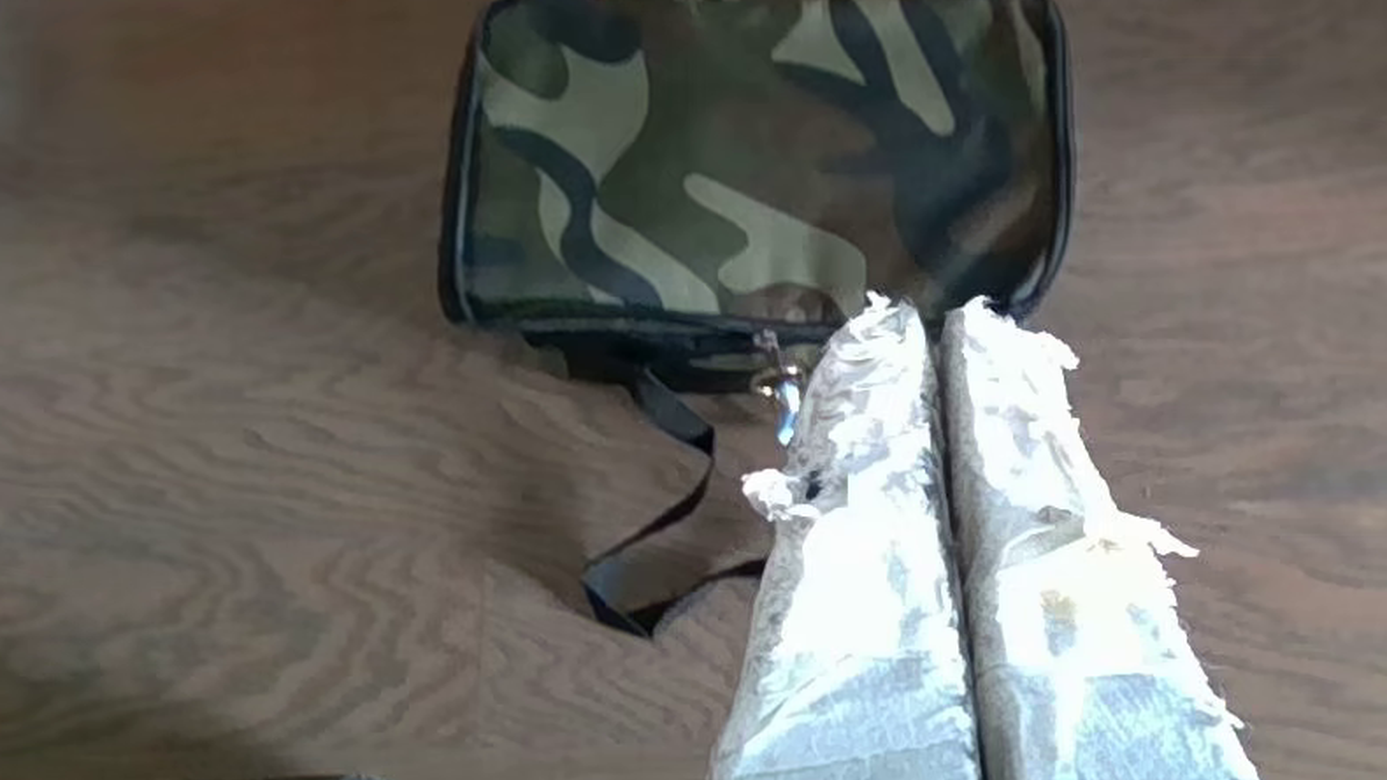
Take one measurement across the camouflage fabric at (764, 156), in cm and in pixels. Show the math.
Real span ≈ 30.4 cm
Edges: (459, 160), (1061, 153)
Apparent span = √((1061 − 459)² + (160 − 153)²) = 602 px
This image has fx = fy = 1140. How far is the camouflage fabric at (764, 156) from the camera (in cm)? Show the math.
Depth = focal length × real span / apparent span = 1140 × 30.4 / 602 = 57.6 cm
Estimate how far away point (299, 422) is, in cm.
73.7
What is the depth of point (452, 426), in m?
0.73
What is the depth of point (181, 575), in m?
0.72
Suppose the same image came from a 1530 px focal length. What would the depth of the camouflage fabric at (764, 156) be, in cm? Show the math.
Depth = focal length × real span / apparent span = 1530 × 30.4 / 602 = 77.3 cm
